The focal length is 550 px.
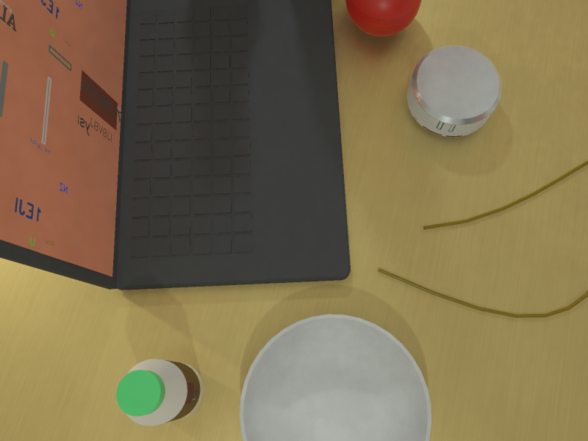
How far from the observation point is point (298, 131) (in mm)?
531

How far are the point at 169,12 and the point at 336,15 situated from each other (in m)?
0.175

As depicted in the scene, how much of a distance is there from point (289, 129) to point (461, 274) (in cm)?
21.0

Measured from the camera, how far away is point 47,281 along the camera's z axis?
507 mm

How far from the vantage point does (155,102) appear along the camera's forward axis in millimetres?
543

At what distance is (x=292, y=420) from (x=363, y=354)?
8.2 cm

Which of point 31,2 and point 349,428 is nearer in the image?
point 31,2

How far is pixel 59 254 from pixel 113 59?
21.2 cm

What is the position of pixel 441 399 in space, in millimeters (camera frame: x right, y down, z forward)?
(126, 153, 470)

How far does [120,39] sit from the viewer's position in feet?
1.785

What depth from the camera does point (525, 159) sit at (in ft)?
1.740

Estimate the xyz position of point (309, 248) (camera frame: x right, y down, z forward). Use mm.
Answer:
(14, 26, 498)

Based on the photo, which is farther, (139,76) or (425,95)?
(139,76)

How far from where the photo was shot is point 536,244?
1.662 ft

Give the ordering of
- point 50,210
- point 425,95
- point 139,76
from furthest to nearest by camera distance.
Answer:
point 139,76 > point 425,95 > point 50,210

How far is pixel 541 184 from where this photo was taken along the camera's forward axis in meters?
0.523

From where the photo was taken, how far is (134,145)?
1.740ft
